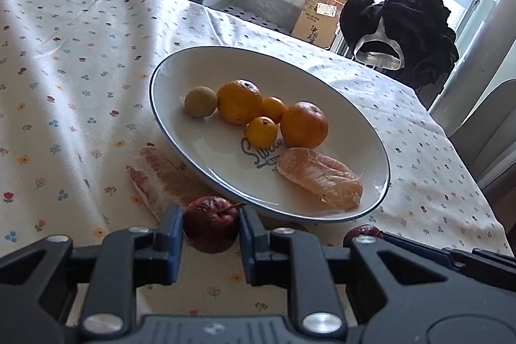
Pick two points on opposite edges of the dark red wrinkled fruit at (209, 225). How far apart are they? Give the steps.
Actual size ~ 2.2 cm
Edges: (207, 254), (213, 196)
Apparent size = sqrt((213 - 207)**2 + (254 - 196)**2) = 58 px
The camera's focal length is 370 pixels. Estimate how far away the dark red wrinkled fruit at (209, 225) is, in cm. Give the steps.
Depth = focal length * actual size / apparent size = 370 * 2.2 / 58 = 14.0 cm
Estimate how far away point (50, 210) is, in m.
0.203
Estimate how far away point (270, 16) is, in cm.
285.6
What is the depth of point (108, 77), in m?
0.330
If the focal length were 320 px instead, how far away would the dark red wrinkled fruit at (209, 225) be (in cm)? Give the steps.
Depth = focal length * actual size / apparent size = 320 * 2.2 / 58 = 12.1 cm
